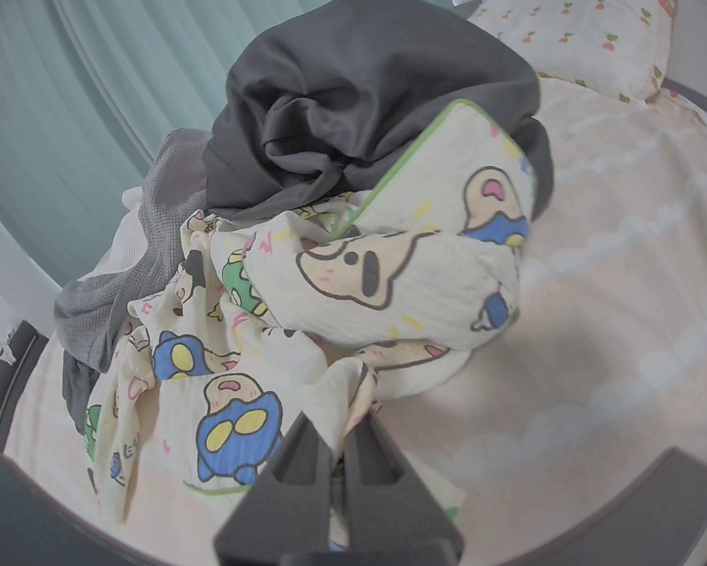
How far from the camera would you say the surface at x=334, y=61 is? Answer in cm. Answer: 8.8 centimeters
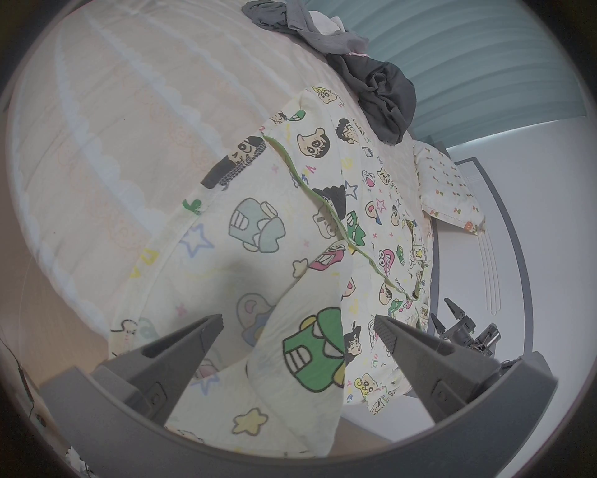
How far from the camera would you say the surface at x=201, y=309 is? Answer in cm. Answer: 9.0 centimeters
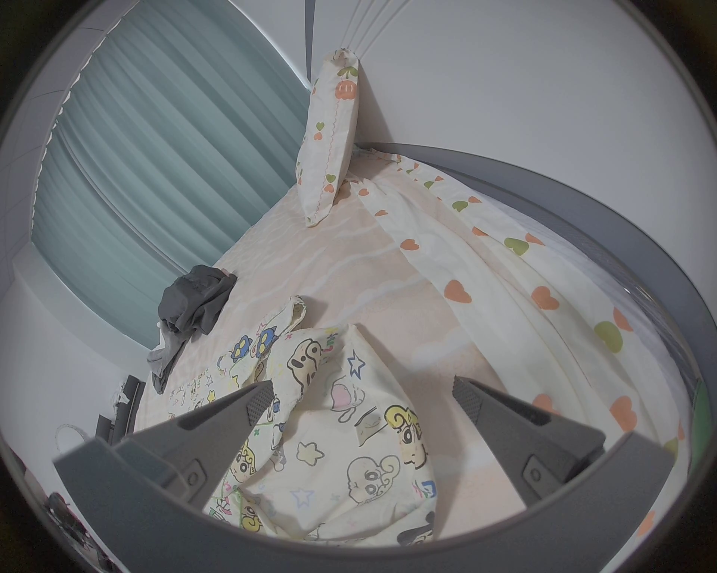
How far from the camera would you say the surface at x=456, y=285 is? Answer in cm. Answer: 14.9 centimeters
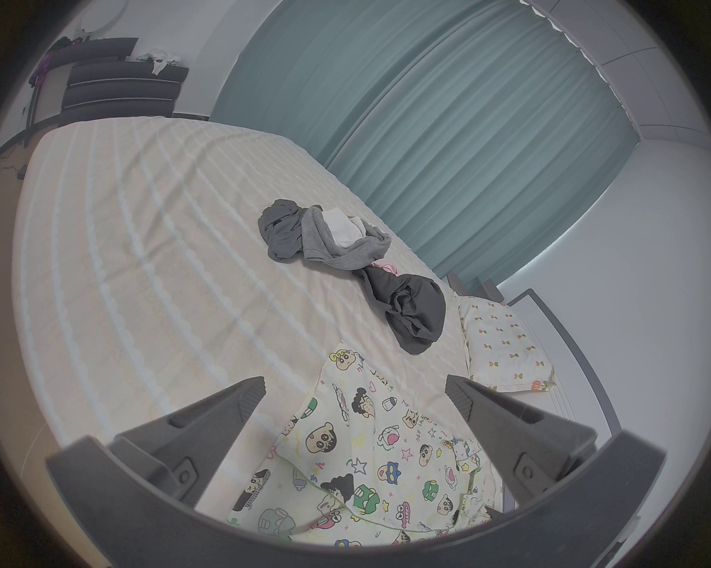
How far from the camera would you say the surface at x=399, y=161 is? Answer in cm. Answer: 121.3 centimeters
